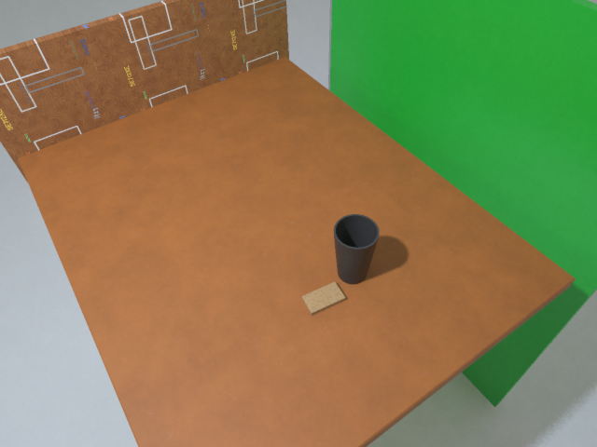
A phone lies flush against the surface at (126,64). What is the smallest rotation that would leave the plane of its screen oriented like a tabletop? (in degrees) 90 degrees
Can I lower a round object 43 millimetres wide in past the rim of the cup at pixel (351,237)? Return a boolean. true
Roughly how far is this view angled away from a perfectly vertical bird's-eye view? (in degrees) 41 degrees
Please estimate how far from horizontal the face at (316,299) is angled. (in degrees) 0 degrees
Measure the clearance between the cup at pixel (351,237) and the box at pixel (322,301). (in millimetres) 12 millimetres
